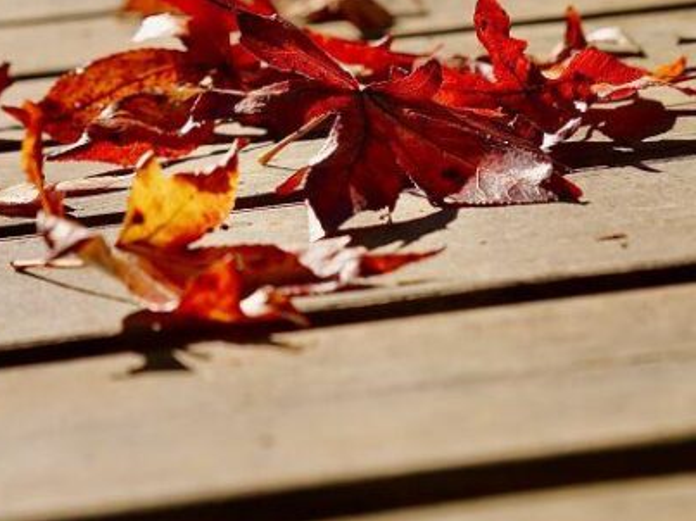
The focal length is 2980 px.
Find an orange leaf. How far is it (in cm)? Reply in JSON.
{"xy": [204, 271], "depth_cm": 64.5}
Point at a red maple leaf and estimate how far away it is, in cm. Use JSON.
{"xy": [385, 133], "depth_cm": 68.8}
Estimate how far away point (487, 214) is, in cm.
67.5
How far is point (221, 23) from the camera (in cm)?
72.9
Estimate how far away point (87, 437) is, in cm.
61.0
